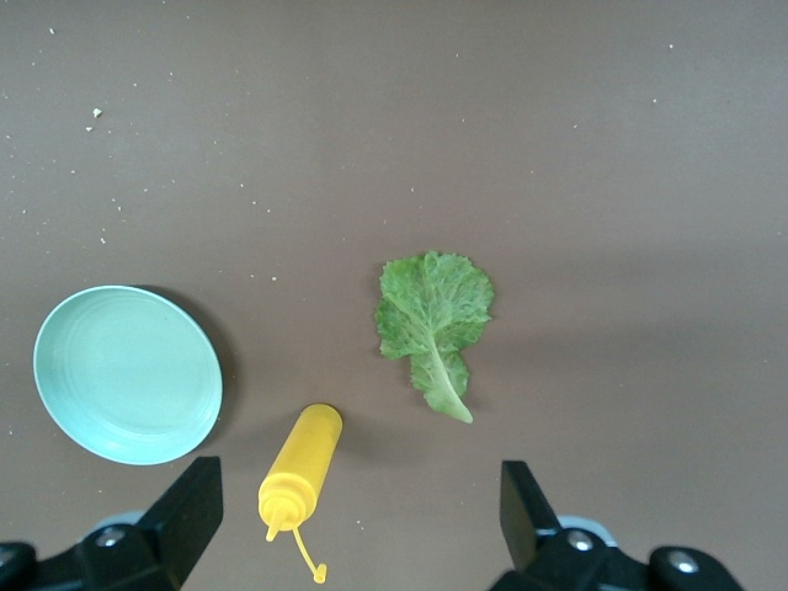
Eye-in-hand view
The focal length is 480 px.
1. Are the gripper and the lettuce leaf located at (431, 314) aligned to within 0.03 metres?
no
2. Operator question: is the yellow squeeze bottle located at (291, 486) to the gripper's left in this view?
yes
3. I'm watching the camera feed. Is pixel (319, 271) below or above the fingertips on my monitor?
Pixel (319, 271) appears above the fingertips in the picture.
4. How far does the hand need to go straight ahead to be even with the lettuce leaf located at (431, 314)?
0.299 metres from the fingertips.
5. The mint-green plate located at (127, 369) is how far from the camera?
It's about 0.508 metres away.
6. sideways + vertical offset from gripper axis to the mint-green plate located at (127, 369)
Shift 0.276 metres left and 0.058 metres down.
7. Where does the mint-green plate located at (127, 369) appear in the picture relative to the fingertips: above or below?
In the picture, the mint-green plate located at (127, 369) is above the fingertips.
